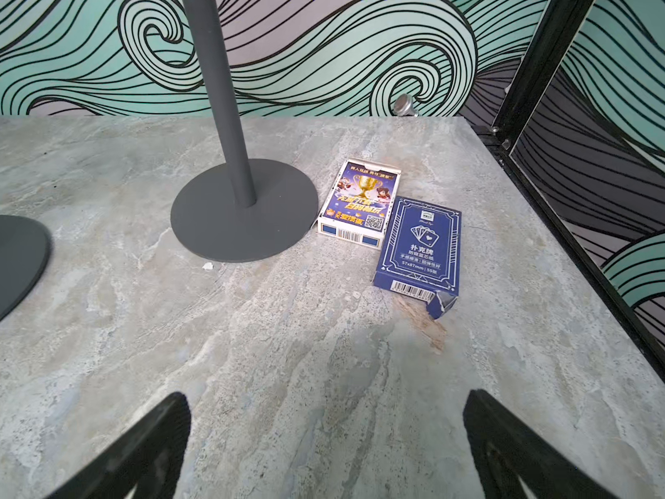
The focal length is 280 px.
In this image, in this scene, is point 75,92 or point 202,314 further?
point 75,92

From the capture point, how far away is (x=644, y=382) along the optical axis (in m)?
0.195

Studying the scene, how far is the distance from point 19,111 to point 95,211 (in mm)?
301

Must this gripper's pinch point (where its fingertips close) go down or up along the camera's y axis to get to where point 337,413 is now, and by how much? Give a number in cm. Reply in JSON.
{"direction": "down", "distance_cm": 4.0}

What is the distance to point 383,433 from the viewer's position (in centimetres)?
16.2

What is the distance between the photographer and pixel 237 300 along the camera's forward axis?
0.207 meters

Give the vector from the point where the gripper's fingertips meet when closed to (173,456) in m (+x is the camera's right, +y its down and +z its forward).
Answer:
(-0.047, 0.011, -0.010)

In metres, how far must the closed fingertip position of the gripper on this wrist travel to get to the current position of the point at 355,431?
0.082

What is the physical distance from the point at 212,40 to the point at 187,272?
153mm

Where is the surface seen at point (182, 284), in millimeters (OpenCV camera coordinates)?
(-116, 25, 212)

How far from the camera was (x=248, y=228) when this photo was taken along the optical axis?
0.253 metres

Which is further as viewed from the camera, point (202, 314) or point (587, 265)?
point (587, 265)

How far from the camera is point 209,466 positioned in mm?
144

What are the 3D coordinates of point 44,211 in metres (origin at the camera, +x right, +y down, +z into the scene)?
(-0.268, -0.033, 0.248)

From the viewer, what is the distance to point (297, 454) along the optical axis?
0.151m

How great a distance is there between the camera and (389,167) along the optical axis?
0.307 meters

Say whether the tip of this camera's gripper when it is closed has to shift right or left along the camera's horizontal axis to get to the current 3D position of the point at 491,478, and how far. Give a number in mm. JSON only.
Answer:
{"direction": "right", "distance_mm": 49}

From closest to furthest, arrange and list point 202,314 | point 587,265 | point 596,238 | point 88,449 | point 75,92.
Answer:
point 88,449
point 202,314
point 587,265
point 596,238
point 75,92

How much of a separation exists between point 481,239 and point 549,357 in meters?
0.106

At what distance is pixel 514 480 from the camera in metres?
0.080

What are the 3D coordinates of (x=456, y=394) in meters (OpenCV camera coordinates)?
(0.077, 0.084, 0.179)

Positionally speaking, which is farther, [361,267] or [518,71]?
[518,71]

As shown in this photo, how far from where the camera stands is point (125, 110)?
1.272 ft

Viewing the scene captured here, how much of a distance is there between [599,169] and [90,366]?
1.566ft

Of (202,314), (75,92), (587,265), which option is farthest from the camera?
(75,92)

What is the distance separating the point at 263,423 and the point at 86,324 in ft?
0.459

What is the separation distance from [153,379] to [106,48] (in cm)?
40.5
